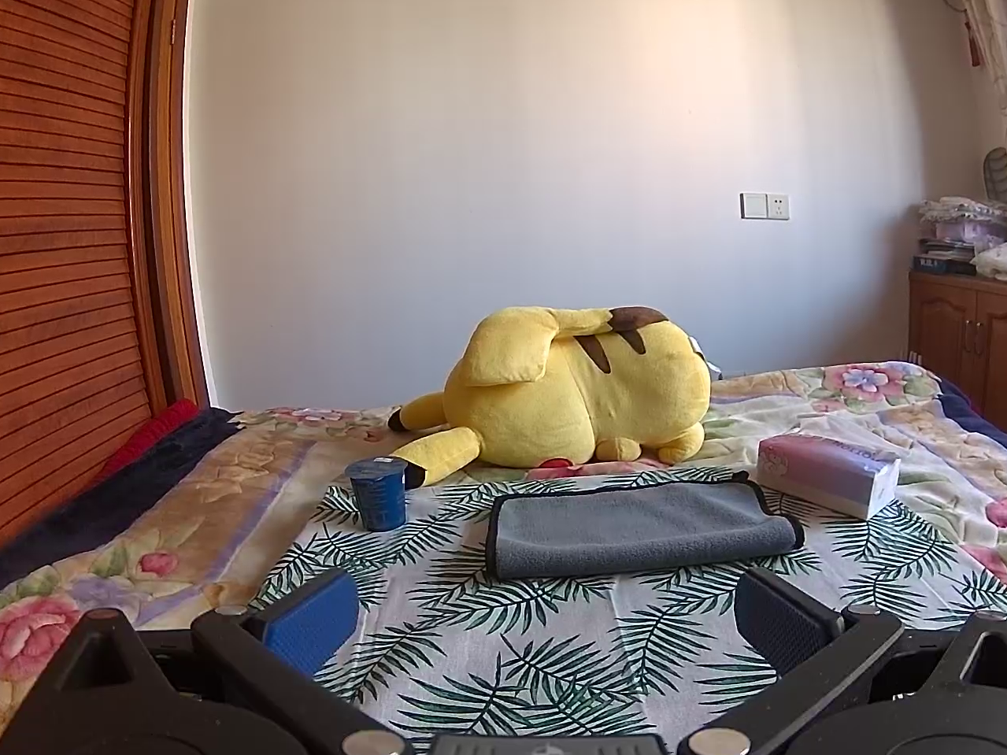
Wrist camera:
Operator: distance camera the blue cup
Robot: approx. 58.0 cm
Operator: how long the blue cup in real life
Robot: approx. 7.8 cm
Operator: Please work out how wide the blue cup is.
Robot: approx. 5.4 cm
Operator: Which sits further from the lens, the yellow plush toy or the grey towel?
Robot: the yellow plush toy
